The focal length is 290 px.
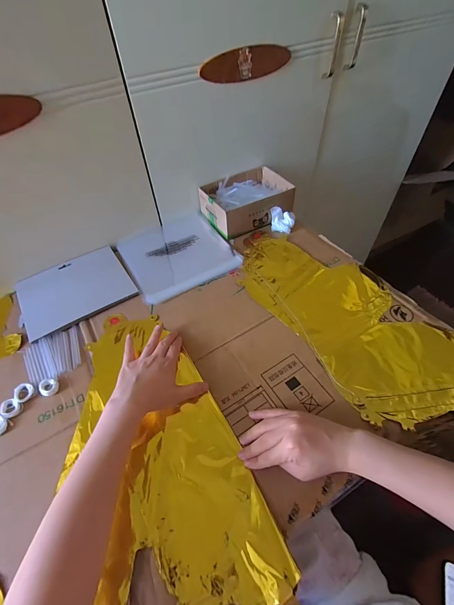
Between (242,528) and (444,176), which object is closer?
(242,528)

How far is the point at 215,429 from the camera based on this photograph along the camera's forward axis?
396 mm

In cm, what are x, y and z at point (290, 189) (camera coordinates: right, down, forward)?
(14.2, -25.5, 65.4)

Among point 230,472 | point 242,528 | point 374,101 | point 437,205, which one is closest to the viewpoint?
point 242,528

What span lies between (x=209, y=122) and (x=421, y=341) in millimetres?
608

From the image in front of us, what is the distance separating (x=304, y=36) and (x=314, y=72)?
0.257 ft

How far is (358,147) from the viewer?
1.295 meters

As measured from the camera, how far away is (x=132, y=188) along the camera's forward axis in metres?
0.632

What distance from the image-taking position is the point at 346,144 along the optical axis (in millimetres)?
1340

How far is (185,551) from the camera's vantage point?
31.9 centimetres

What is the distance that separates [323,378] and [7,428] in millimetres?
456

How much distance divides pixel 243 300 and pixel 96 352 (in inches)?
10.45

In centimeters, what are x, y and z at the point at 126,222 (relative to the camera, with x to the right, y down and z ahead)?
(-23.0, -18.2, 66.4)

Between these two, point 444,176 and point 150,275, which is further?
point 444,176

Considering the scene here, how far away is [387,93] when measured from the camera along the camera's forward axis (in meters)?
1.126

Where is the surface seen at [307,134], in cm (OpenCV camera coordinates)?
(20.9, -43.7, 75.8)

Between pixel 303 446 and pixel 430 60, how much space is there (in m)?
1.274

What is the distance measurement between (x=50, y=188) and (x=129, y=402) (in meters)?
0.458

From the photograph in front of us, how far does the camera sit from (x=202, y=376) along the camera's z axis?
0.445 m

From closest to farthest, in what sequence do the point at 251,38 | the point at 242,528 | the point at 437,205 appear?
the point at 242,528 < the point at 251,38 < the point at 437,205

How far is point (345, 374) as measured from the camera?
439 mm

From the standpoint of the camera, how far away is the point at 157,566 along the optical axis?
1.028 ft
